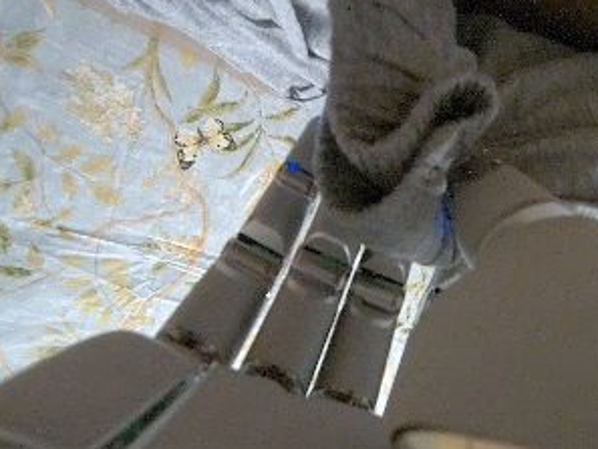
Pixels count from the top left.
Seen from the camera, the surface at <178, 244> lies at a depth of 70 cm.
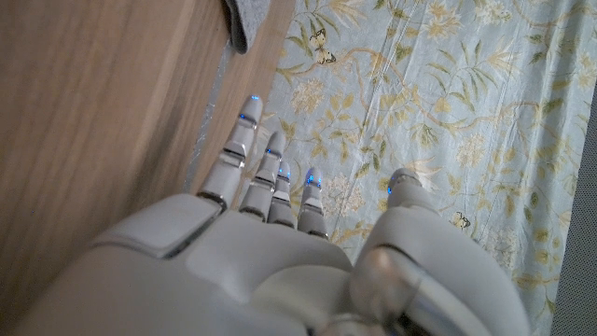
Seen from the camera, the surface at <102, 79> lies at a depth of 11 cm.
